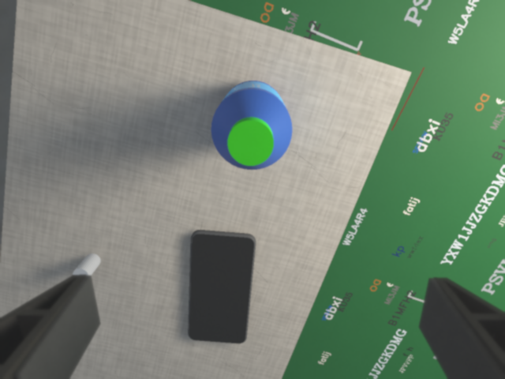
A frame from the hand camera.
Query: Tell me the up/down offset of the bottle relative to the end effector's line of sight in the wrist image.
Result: up by 0.7 cm
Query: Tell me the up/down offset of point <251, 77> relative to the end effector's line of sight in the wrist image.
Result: up by 2.7 cm
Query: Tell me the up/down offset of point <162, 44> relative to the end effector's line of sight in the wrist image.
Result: up by 5.7 cm
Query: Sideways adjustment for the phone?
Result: left by 4.3 cm
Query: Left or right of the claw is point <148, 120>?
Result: left
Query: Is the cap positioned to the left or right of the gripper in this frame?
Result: left
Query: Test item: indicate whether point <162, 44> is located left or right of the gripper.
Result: left
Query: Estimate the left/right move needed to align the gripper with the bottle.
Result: left by 0.5 cm
